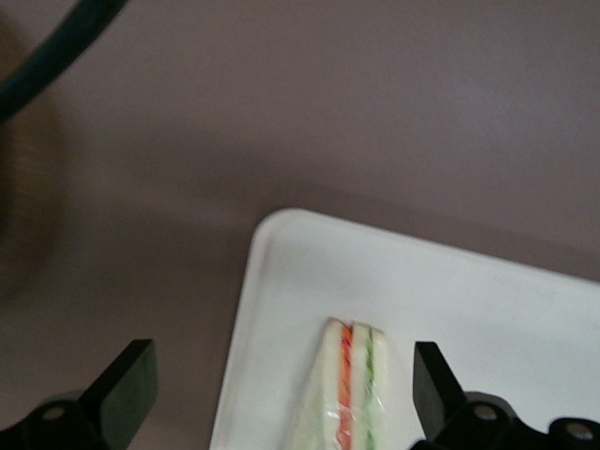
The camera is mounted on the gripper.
Ignoring sideways offset, the sandwich located at [345, 403] is ahead of the fingertips along the approach axis by 137 mm.
Ignoring sideways offset, the cream tray located at [520, 314] is ahead of the fingertips along the approach axis by 165 mm.
I need to move sideways to line up with the cream tray located at [520, 314], and the move is 167 mm to the right.
To center on the sandwich located at [345, 403], the arm must translate right.
